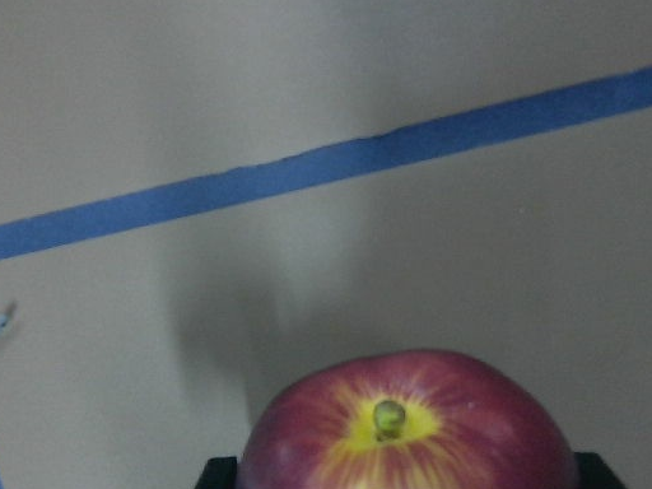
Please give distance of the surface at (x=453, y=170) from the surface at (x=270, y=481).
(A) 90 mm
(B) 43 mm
A
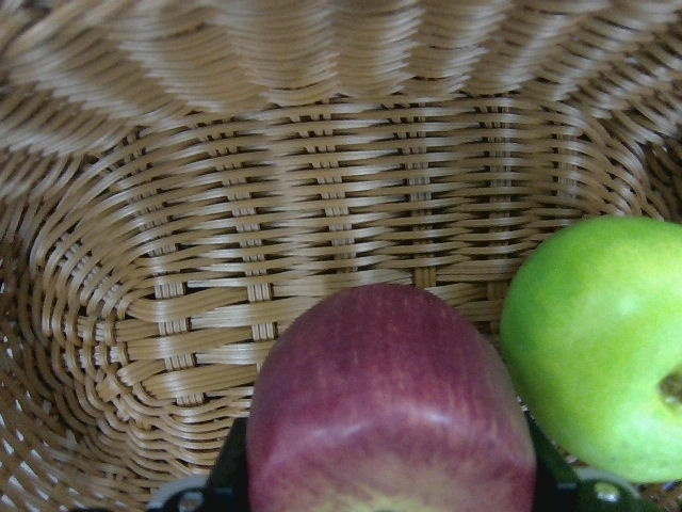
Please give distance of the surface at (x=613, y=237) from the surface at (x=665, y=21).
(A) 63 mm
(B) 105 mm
A
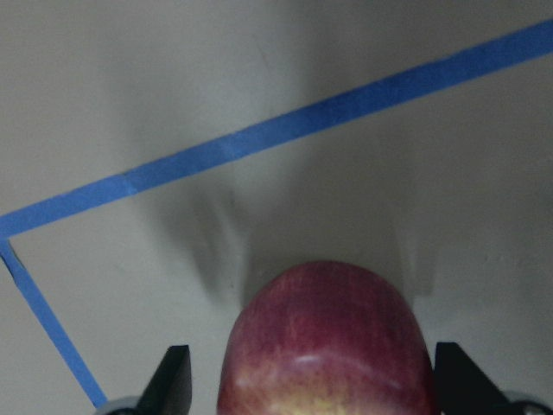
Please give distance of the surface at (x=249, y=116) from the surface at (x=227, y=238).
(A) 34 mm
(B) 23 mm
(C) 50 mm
C
